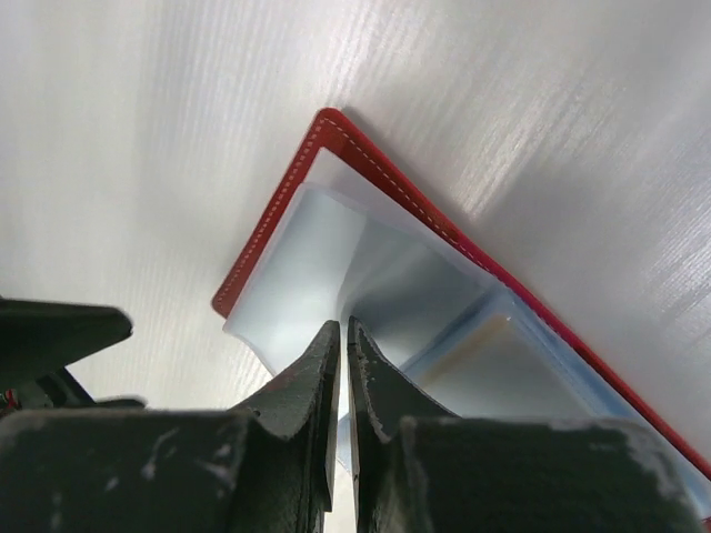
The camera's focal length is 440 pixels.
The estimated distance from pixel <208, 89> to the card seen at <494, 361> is 0.141 m.
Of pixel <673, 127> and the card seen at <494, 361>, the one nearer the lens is pixel <673, 127>.
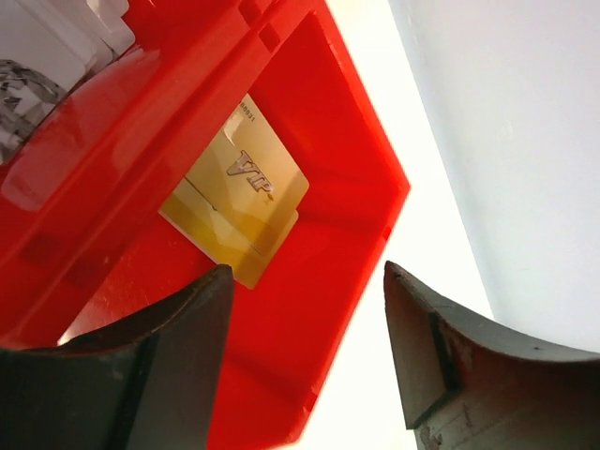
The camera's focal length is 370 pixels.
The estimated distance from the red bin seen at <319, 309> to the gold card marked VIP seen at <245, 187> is 0.072 m.
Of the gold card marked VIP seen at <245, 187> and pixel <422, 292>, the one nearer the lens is pixel <422, 292>.
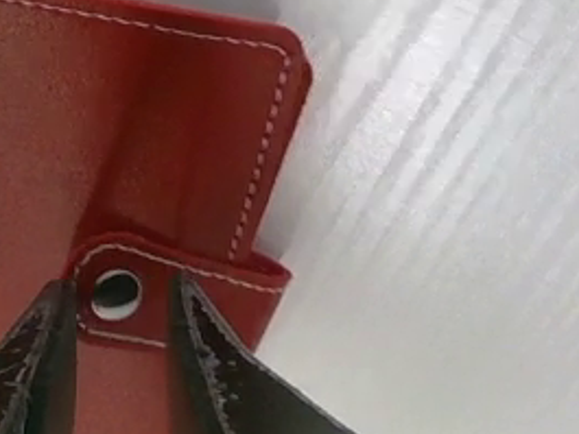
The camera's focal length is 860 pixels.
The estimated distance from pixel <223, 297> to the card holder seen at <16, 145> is 0.048 m.
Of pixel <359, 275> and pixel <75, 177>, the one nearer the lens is pixel <75, 177>.
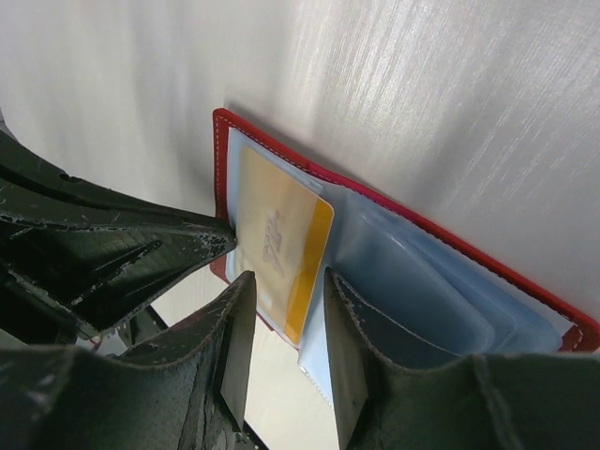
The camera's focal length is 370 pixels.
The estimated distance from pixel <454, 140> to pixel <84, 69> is 0.268 m.
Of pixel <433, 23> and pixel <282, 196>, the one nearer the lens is pixel <433, 23>.
